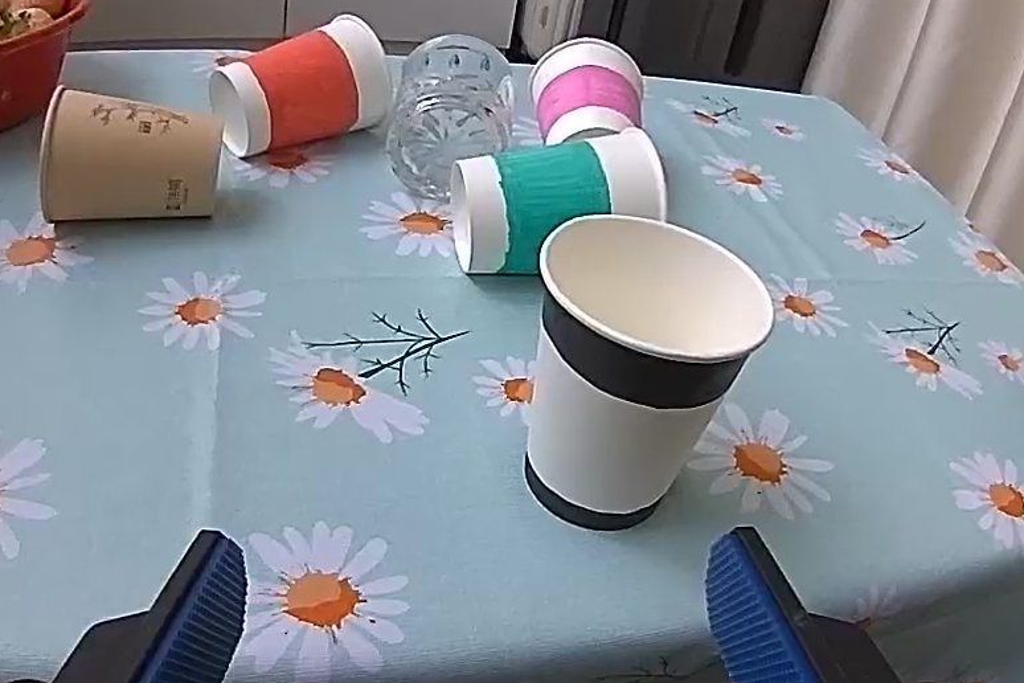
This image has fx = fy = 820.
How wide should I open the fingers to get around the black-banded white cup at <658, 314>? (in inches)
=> 2.5in
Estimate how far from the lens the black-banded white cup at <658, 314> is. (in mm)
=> 265mm
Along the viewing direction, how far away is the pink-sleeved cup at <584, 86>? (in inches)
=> 18.2in
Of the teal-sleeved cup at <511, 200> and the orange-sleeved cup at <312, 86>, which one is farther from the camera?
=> The orange-sleeved cup
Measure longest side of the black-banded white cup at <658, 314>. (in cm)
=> 10.3cm
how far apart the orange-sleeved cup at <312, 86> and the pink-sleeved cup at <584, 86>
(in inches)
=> 6.2in
